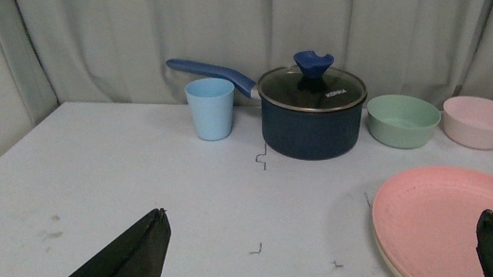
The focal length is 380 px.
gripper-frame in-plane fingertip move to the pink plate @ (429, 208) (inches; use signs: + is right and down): (6.9, 9.7)
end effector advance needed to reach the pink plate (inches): 11.1
